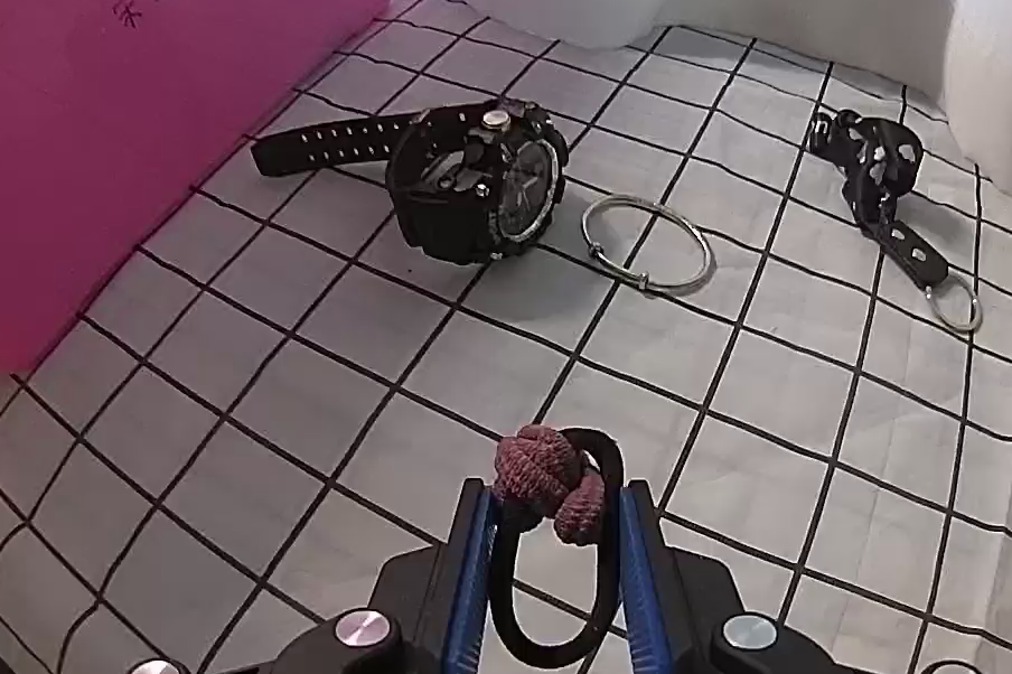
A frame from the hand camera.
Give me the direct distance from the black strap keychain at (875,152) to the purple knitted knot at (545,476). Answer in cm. About 22.4 centimeters
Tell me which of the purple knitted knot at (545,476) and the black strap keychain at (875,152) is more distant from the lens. The black strap keychain
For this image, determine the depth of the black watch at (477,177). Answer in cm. About 22.0 centimeters
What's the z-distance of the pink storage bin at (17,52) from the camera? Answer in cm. About 15.3 centimeters
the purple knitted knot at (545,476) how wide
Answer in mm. About 15 millimeters
